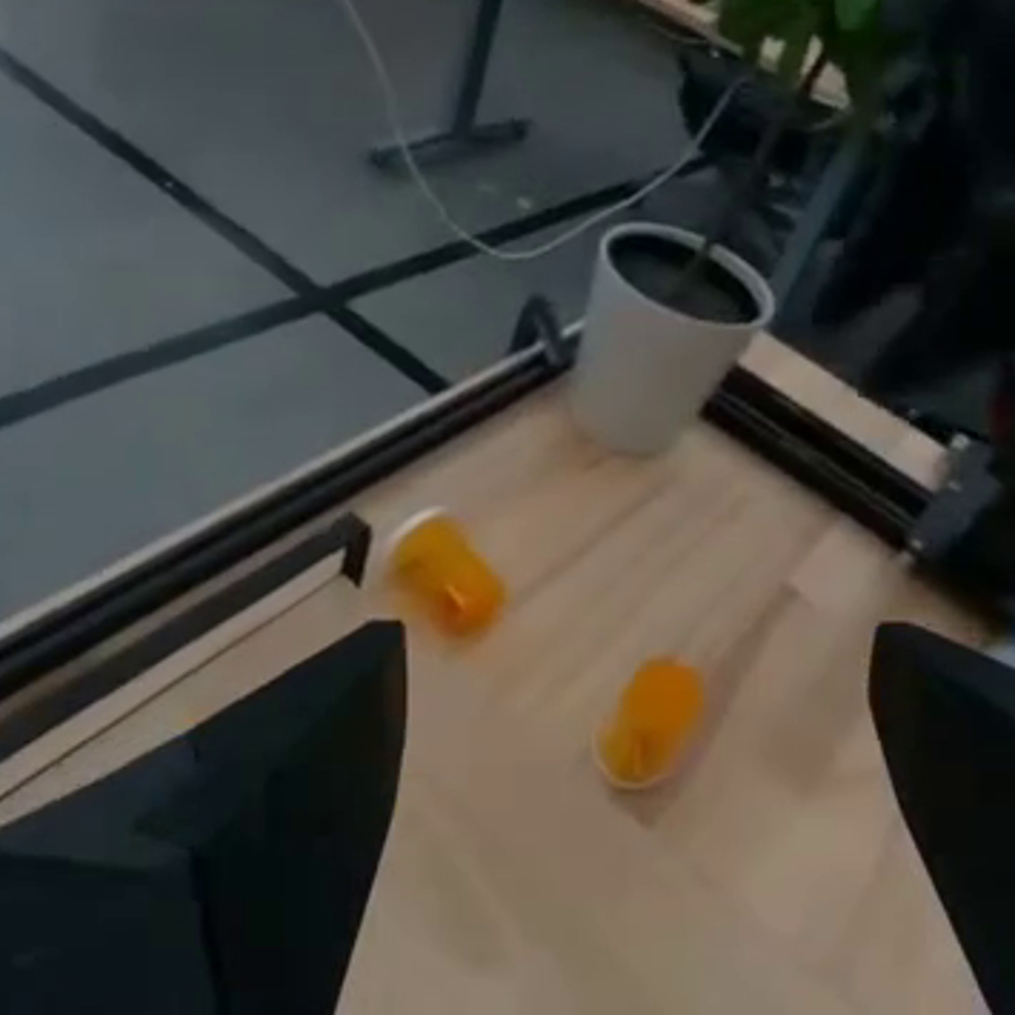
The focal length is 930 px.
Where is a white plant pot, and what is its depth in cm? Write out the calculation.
Pixel: (659, 355)
Endpoints: (591, 290), (715, 386)
Size in the image = sqrt((715 - 591)^2 + (386 - 290)^2) = 157 px
True size ≈ 11.6 cm
Depth = focal length * true size / size in the image = 930 * 11.6 / 157 = 68.7 cm
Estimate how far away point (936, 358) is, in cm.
30.7
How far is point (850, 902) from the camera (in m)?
0.508
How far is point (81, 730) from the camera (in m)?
0.292
